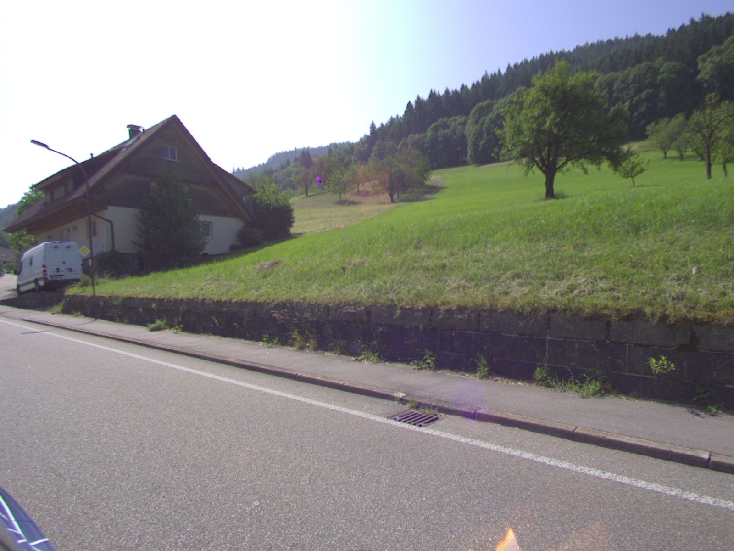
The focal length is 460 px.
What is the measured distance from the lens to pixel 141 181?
3184 centimetres

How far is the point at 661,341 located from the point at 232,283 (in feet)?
32.6

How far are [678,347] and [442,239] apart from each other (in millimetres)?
4806

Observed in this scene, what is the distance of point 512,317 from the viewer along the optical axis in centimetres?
625

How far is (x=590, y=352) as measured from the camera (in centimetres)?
547

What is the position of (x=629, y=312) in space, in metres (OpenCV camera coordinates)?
(3.05, 0.41, 5.32)

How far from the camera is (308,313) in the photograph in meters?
9.10

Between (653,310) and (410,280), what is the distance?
12.5 ft

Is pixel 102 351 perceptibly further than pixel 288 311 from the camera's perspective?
Yes

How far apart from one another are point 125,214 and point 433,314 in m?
29.8

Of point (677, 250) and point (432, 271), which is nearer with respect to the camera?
point (677, 250)

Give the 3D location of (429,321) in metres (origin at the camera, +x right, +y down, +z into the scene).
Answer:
(0.97, 0.69, 7.12)

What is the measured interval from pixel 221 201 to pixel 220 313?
27.7 meters

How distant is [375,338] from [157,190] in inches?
1104

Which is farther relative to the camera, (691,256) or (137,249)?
(137,249)

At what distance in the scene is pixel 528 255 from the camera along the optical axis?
23.8 feet

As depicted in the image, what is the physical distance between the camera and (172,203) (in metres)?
30.5

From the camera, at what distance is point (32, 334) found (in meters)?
14.6

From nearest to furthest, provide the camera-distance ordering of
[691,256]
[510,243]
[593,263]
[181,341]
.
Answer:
[691,256] → [593,263] → [510,243] → [181,341]

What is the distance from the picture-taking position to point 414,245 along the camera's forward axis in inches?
374

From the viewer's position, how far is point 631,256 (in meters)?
6.15

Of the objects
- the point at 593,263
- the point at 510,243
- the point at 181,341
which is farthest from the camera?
the point at 181,341

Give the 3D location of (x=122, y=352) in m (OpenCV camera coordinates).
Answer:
(-5.34, 1.64, 9.98)
